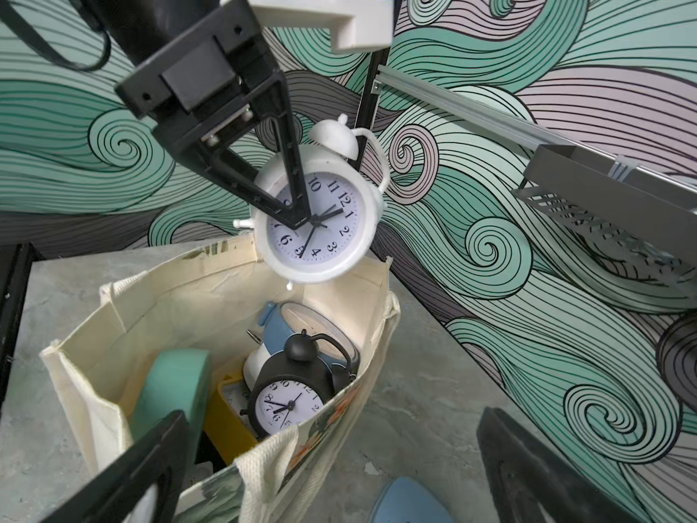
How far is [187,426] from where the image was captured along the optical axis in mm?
94

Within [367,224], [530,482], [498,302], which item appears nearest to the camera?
[530,482]

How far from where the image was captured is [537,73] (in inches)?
19.31

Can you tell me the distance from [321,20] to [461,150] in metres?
0.517

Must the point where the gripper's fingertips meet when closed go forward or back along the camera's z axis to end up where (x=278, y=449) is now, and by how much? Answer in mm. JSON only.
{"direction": "forward", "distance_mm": 75}

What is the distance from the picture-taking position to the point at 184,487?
257 mm

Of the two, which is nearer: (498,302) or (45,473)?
(45,473)

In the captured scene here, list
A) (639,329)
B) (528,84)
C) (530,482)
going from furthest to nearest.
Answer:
(528,84) → (639,329) → (530,482)

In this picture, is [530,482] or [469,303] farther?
[469,303]

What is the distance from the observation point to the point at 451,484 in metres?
0.437

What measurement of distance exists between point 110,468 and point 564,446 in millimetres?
679

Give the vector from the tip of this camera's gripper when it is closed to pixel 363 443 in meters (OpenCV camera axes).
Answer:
(0.027, 0.202, 0.345)

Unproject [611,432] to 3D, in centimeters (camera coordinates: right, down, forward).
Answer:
(40.5, 24.6, 48.4)

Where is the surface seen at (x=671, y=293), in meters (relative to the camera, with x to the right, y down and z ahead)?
(0.422, 0.040, 0.414)

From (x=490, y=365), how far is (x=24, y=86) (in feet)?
3.105

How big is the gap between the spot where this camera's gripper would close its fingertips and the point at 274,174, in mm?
141

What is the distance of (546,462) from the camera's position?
2.94 inches

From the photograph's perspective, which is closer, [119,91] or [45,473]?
[119,91]

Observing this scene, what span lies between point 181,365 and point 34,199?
0.555m

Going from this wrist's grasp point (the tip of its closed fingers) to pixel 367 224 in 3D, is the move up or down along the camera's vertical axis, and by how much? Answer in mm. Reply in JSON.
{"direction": "up", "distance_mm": 75}

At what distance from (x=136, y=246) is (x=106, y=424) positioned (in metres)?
0.629

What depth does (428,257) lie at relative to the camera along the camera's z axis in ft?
2.338

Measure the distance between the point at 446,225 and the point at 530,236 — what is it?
166mm

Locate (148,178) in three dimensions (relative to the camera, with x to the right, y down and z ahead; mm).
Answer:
(-429, -166, 598)

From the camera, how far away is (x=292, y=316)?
1.194 feet

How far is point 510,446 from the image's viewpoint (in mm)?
85

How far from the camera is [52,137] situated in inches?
18.91
